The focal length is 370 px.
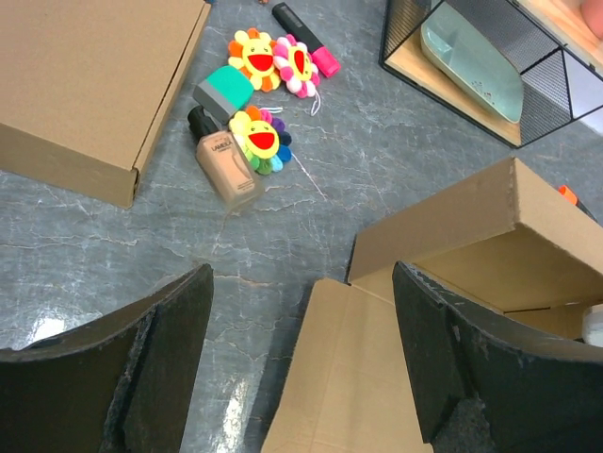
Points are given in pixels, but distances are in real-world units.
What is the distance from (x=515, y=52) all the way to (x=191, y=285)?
2.583ft

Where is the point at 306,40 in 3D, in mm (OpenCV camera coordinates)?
(0, -228, 446)

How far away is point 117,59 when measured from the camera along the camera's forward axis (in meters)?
0.28

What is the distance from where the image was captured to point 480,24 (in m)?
0.64

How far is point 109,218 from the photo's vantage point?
30.0 cm

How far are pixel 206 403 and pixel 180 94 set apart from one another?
28.3 centimetres

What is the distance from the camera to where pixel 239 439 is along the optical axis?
299 mm

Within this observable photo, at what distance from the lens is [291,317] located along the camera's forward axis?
13.83 inches

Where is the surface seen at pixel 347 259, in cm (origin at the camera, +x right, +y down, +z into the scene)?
(4.3, 3.4, 39.9)

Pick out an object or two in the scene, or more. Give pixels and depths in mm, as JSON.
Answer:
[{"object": "foundation bottle", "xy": [224, 165], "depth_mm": 328}]

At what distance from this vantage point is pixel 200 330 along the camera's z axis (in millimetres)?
131

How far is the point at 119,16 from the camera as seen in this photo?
0.29 metres

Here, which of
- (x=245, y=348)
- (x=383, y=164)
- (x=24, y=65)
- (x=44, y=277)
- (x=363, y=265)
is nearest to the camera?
(x=24, y=65)

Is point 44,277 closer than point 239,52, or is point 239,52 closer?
point 44,277

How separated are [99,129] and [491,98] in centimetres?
57.1

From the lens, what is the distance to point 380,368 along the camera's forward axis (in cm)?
37.9

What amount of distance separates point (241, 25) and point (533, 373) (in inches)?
18.06

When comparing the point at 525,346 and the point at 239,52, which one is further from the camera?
the point at 239,52
